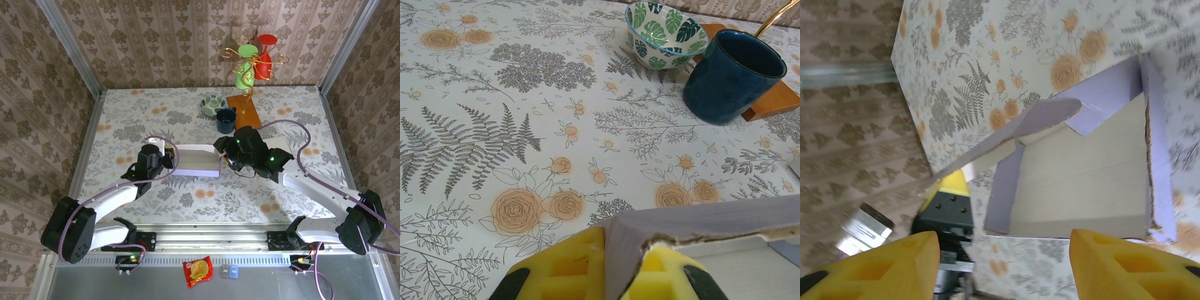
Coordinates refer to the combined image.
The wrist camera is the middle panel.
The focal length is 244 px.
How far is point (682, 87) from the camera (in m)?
0.352
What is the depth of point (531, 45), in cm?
32.4
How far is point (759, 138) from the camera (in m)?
0.330
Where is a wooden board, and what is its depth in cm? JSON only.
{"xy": [775, 100], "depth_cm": 36.1}
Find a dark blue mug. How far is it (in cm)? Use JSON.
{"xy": [731, 78], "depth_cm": 26.5}
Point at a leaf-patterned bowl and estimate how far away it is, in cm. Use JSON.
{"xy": [666, 25], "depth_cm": 37.4}
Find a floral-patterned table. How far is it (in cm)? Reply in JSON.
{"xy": [493, 93], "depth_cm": 26.3}
